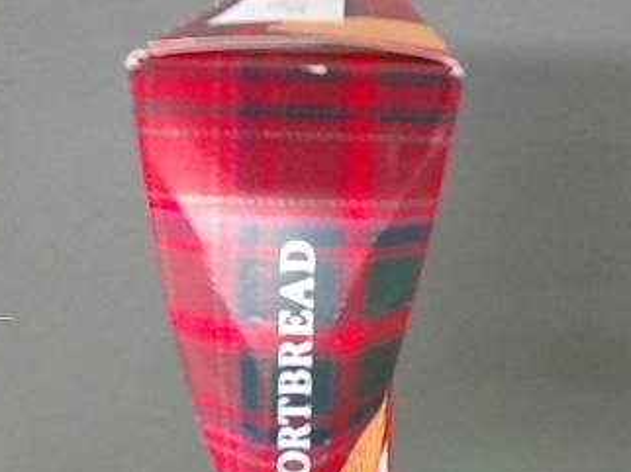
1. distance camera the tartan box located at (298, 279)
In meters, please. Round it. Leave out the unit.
0.10
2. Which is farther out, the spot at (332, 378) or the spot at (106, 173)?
spot at (106, 173)
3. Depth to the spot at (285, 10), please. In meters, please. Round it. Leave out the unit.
0.11
